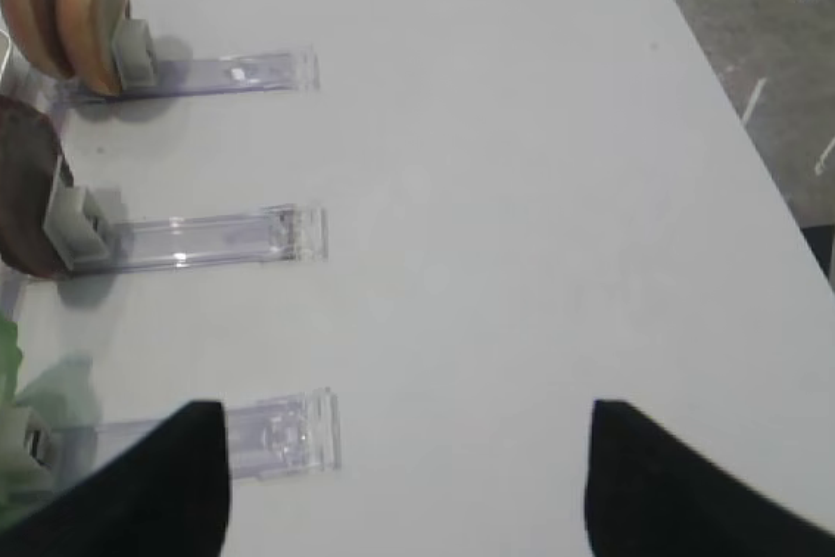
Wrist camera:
Horizontally, the meat patty at <15, 184> is offset from the gripper to the left.
The approach-axis offset between the TCP and the meat patty at <15, 184> is 0.230 meters.
